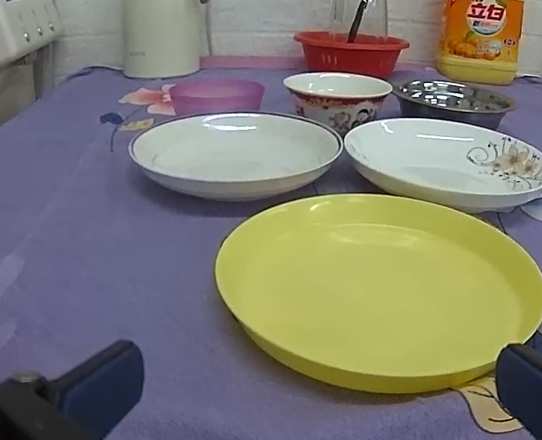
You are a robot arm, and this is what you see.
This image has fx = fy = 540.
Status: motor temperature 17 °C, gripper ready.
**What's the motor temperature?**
The motor temperature is 17 °C.

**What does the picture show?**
It shows plates, bowls and a few other household items on a table with a purple cloth, seen from just behind a gripper.

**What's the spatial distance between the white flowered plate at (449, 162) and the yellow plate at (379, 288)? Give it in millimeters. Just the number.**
222

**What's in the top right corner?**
It's an orange and yellow bottle with a printed label.

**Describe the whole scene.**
A table with a purple floral cloth stands against a white brick-patterned wall. Several dishes are spread across it, with bowls, a red basin and a bottle towards the back. Dark gripper fingers reach in at the bottom corners.

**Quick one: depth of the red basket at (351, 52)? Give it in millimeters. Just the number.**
763

